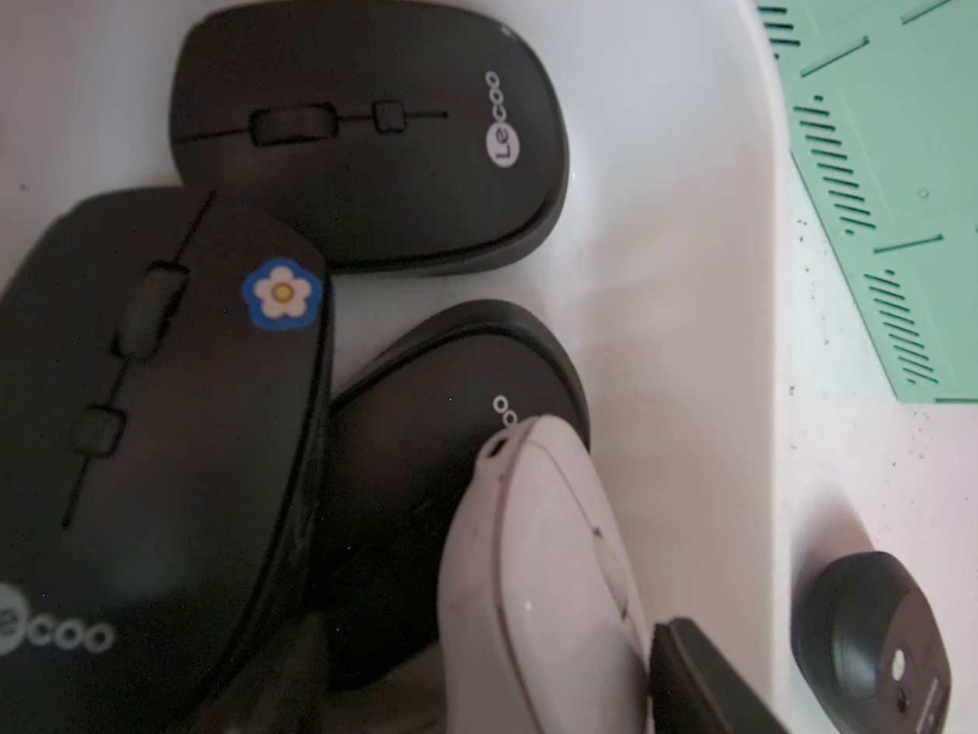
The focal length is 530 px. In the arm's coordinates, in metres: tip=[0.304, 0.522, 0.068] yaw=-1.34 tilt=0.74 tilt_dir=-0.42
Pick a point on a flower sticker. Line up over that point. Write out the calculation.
Flower sticker: at (283, 295)
Where the gripper would land: (501, 651)
Error right in the picture ≈ -0.039 m
Error up in the picture ≈ 0.058 m
Picture right, in the arm's axes = (cos(yaw), sin(yaw)) = (cos(-1.34), sin(-1.34)) = (0.229, -0.973)
Picture up, in the arm's axes = (-sin(yaw), cos(yaw)) = (0.973, 0.229)
Move = error right × picture right + error up × picture up = -0.039 × (0.229, -0.973) + 0.058 × (0.973, 0.229) = (0.048, 0.051) m
Target = tip + move = (0.304, 0.522) + (0.048, 0.051) = (0.352, 0.573) m
Distance to move = √(0.048² + 0.051²) = 0.070 m
Already lined up (within 0.02 m)? 0.070 ≥ 0.02, so no
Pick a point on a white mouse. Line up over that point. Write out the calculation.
White mouse: at (545, 615)
Where the gripper would land: (501, 651)
Error right in the picture ≈ -0.003 m
Error up in the picture ≈ 0.012 m
Picture right, in the arm's axes = (cos(yaw), sin(yaw)) = (cos(-1.34), sin(-1.34)) = (0.229, -0.973)
Picture up, in the arm's axes = (-sin(yaw), cos(yaw)) = (0.973, 0.229)
Move = error right × picture right + error up × picture up = -0.003 × (0.229, -0.973) + 0.012 × (0.973, 0.229) = (0.011, 0.006) m
Target = tip + move = (0.304, 0.522) + (0.011, 0.006) = (0.315, 0.528) m
Distance to move = √(0.011² + 0.006²) = 0.013 m
Already lined up (within 0.02 m)? 0.013 < 0.02, so yes
